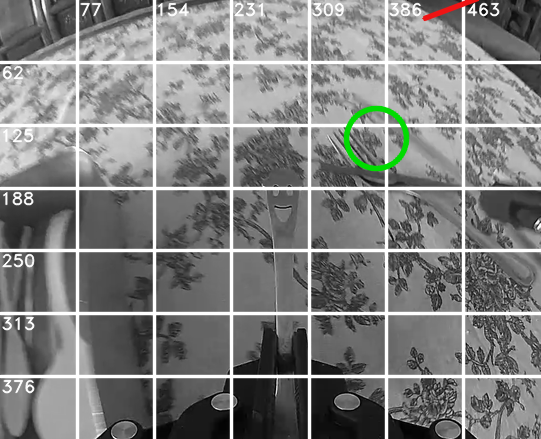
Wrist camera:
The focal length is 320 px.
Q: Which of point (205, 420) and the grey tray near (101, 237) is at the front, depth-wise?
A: point (205, 420)
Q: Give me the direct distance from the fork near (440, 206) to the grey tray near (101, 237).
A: 218 millimeters
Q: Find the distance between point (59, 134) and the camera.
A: 282 millimeters
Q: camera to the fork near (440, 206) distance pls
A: 207 millimeters
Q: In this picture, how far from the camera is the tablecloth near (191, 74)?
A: 323 millimeters
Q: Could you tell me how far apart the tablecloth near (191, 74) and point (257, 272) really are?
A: 249 millimeters
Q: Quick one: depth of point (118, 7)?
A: 888 millimeters
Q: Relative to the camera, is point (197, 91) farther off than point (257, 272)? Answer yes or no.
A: yes
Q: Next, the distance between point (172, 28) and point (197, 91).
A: 234 millimeters
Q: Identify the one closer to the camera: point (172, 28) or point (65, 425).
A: point (65, 425)
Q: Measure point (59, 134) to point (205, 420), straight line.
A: 331 millimeters
